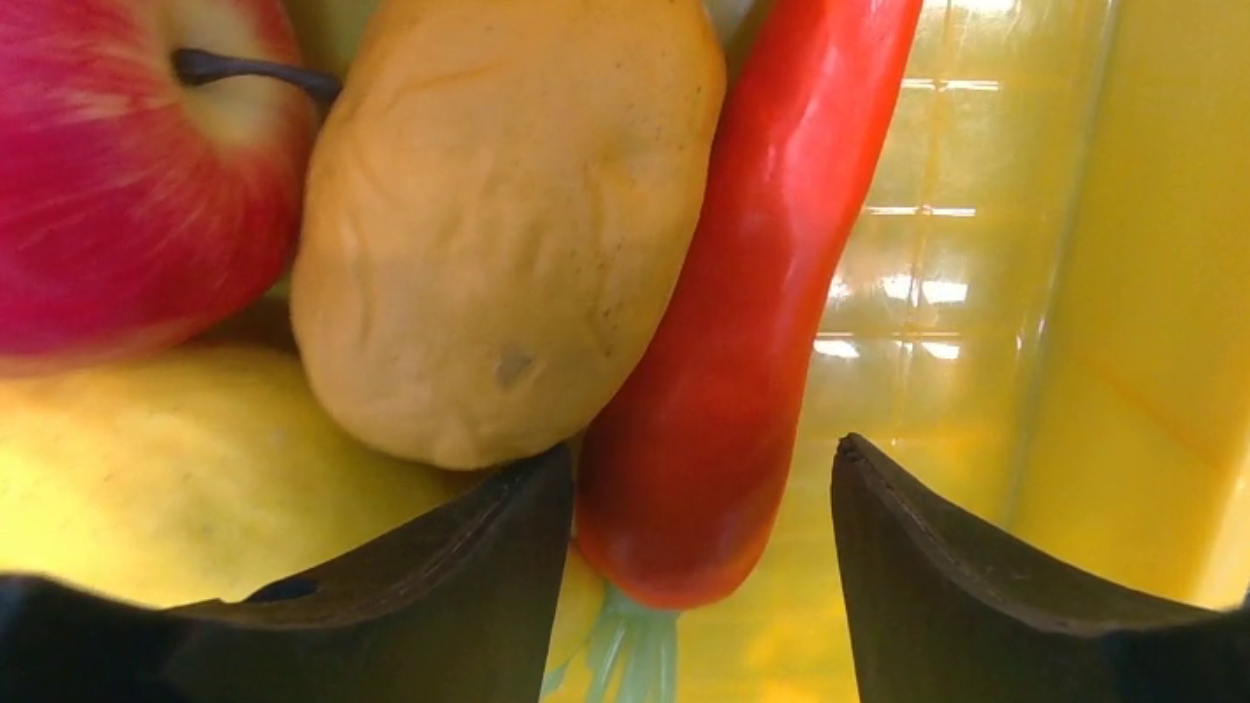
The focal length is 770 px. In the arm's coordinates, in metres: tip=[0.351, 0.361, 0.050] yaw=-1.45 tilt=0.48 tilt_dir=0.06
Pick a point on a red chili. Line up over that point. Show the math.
Red chili: at (684, 459)
Where the gripper would land: (669, 442)
Error right in the picture: about 0.002 m
Error up in the picture: about 0.002 m
Picture right, in the arm's axes = (cos(yaw), sin(yaw)) = (cos(-1.45), sin(-1.45)) = (0.121, -0.993)
Picture up, in the arm's axes = (-sin(yaw), cos(yaw)) = (0.993, 0.121)
Move = error right * picture right + error up * picture up = 0.002 * (0.121, -0.993) + 0.002 * (0.993, 0.121) = (0.002, -0.002) m
New position = tip + move = (0.351, 0.361) + (0.002, -0.002) = (0.353, 0.359) m
Distance to move = sqrt(0.002^2 + (-0.002)^2) = 0.003 m
Lined up before moving (within 0.02 m)? 0.003 < 0.02, so yes
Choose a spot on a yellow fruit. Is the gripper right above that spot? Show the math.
Yellow fruit: at (508, 167)
Where the gripper would land: (669, 442)
Error right in the picture: about -0.019 m
Error up in the picture: about 0.058 m
Picture right, in the arm's axes = (cos(yaw), sin(yaw)) = (cos(-1.45), sin(-1.45)) = (0.121, -0.993)
Picture up, in the arm's axes = (-sin(yaw), cos(yaw)) = (0.993, 0.121)
Move = error right * picture right + error up * picture up = -0.019 * (0.121, -0.993) + 0.058 * (0.993, 0.121) = (0.055, 0.026) m
New position = tip + move = (0.351, 0.361) + (0.055, 0.026) = (0.406, 0.387) m
Distance to move = sqrt(0.055^2 + 0.026^2) = 0.061 m
Lined up (within 0.02 m)? 0.061 >= 0.02, so no
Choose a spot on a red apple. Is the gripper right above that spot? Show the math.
Red apple: at (130, 167)
Where the gripper would land: (669, 442)
Error right in the picture: about -0.061 m
Error up in the picture: about 0.060 m
Picture right, in the arm's axes = (cos(yaw), sin(yaw)) = (cos(-1.45), sin(-1.45)) = (0.121, -0.993)
Picture up, in the arm's axes = (-sin(yaw), cos(yaw)) = (0.993, 0.121)
Move = error right * picture right + error up * picture up = -0.061 * (0.121, -0.993) + 0.060 * (0.993, 0.121) = (0.052, 0.068) m
New position = tip + move = (0.351, 0.361) + (0.052, 0.068) = (0.403, 0.429) m
Distance to move = sqrt(0.052^2 + 0.068^2) = 0.086 m
Lined up (within 0.02 m)? 0.086 >= 0.02, so no
